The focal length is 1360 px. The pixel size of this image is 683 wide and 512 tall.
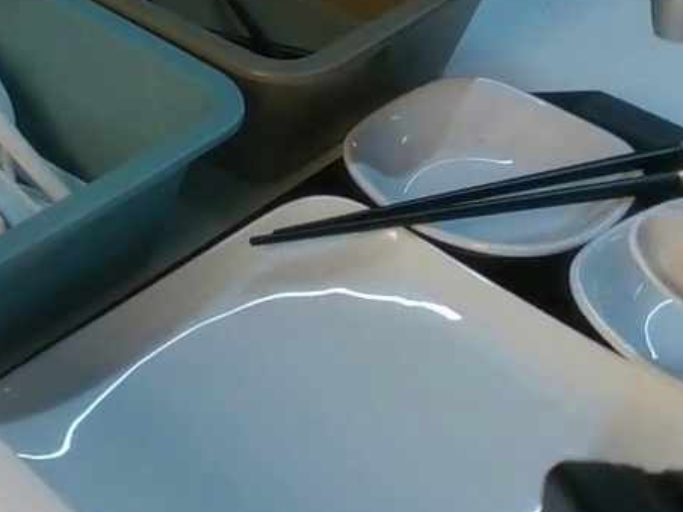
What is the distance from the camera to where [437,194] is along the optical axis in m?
0.666

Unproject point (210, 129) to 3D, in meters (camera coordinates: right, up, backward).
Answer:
(-0.054, 0.053, -0.563)

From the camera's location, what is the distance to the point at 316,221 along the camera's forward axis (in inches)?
24.50

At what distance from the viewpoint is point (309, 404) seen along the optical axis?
0.557 meters

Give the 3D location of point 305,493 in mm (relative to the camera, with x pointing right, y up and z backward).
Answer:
(-14, -90, -523)

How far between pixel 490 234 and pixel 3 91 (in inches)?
9.32

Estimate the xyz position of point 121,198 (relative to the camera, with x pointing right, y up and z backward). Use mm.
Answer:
(-85, 22, -524)

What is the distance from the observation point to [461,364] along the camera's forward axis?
1.927 feet

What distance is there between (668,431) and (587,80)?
27.6cm

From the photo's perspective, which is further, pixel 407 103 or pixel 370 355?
pixel 407 103

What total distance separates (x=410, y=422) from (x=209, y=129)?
0.144 m

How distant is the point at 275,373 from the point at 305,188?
123 millimetres

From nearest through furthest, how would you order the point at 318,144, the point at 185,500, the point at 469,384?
1. the point at 185,500
2. the point at 469,384
3. the point at 318,144

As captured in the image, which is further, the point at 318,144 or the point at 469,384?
the point at 318,144

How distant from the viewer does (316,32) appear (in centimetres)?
79.6

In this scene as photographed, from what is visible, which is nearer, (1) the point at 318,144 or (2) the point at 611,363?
(2) the point at 611,363

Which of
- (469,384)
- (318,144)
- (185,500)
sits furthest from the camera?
(318,144)

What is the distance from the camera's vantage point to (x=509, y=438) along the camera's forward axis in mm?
558

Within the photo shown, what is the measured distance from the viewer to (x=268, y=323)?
58.9 centimetres

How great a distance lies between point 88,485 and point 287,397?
9.3cm

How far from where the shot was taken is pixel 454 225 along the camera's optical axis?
2.108ft

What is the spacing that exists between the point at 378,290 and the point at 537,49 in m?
0.252

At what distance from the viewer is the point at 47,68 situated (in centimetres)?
64.4
